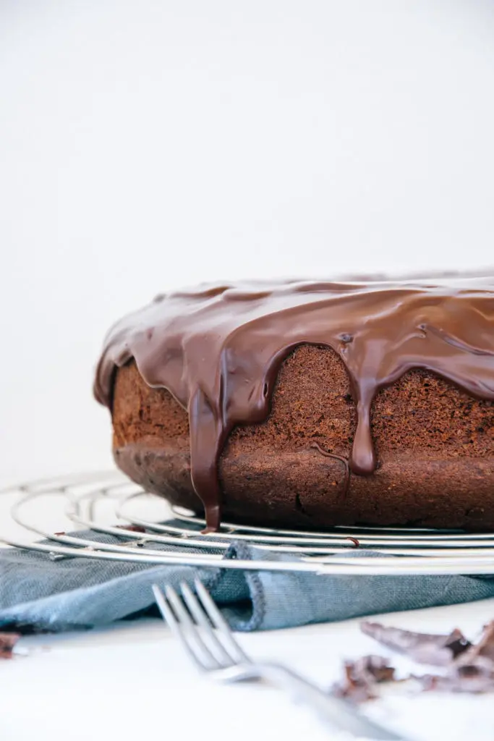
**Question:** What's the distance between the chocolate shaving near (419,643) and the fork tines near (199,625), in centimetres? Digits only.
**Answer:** 7.2

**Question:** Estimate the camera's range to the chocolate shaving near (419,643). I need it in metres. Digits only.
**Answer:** 0.395

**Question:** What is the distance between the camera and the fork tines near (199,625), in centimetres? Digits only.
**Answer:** 42.2

